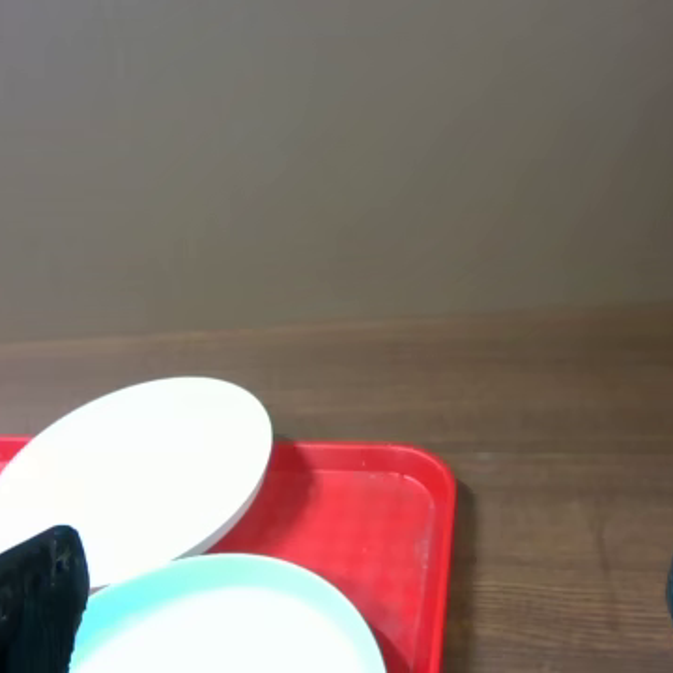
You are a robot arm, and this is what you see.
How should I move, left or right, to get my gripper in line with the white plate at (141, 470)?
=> Left.
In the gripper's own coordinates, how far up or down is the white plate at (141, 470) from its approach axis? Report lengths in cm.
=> Down by 19.3 cm.
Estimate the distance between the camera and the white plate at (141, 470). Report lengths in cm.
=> About 42.7 cm.
